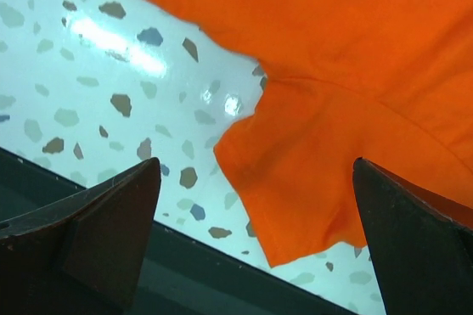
**Estimate how far the orange-red t-shirt at (381, 25) sits to the left or right of the gripper tips. [millimeters]**
right by 88

**distance camera the orange-red t-shirt at (381, 25)
[millimeters]**
236

